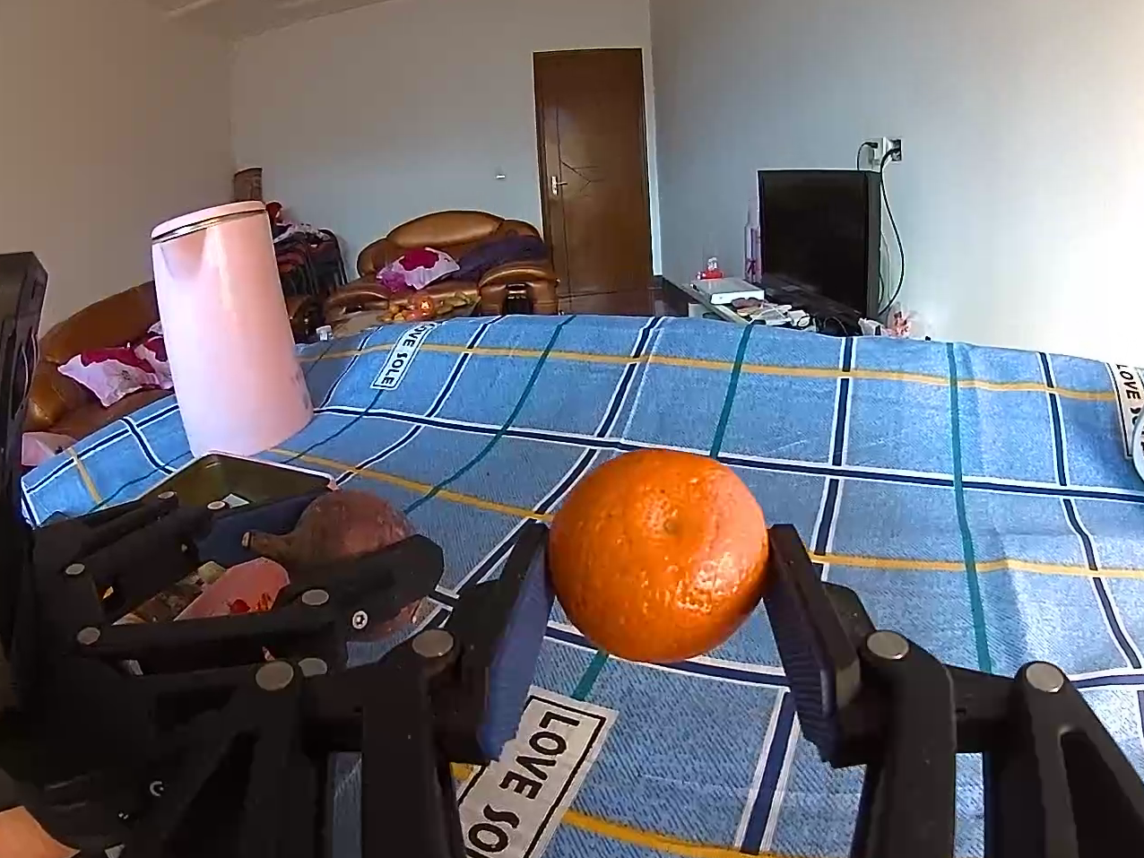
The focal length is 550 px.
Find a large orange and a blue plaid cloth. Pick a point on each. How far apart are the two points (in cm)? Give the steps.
Large orange: at (660, 540), depth: about 10.2 cm
Blue plaid cloth: at (959, 483), depth: about 29.7 cm
Gap in the image plane: about 18.7 cm
Depth gap = 29.7 - 10.2 = 19.5 cm
Total distance = sqrt(gap in the image plane^2 + depth gap^2) = sqrt(18.7^2 + 19.5^2) = 27.0 cm
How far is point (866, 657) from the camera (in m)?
0.072
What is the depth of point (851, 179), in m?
1.462
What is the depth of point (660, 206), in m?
4.358
